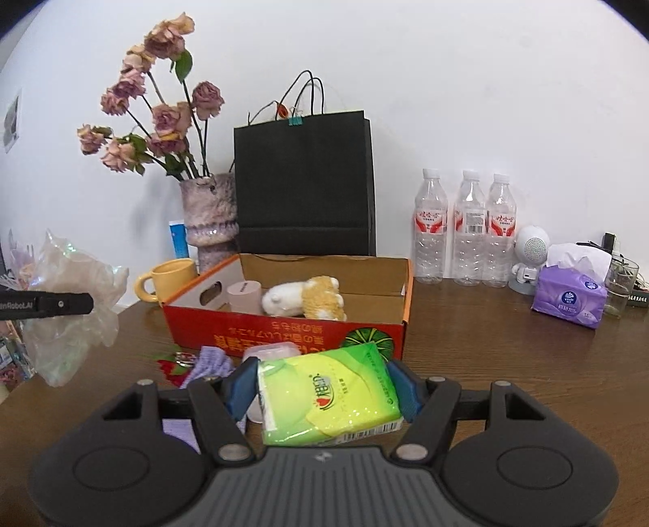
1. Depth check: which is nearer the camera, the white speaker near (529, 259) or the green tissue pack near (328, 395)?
The green tissue pack.
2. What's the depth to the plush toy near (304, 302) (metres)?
0.429 metres.
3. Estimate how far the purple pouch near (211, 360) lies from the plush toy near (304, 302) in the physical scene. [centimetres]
16.7 centimetres.
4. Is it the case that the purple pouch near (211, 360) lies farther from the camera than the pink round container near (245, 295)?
No.
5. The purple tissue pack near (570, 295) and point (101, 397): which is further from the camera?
The purple tissue pack near (570, 295).
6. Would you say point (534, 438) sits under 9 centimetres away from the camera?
Yes.
